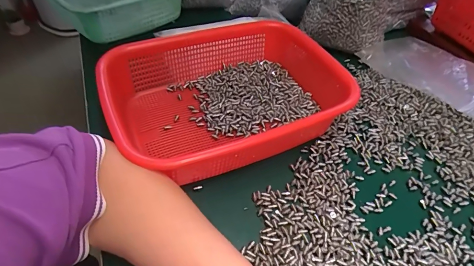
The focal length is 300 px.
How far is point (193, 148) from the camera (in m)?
0.361
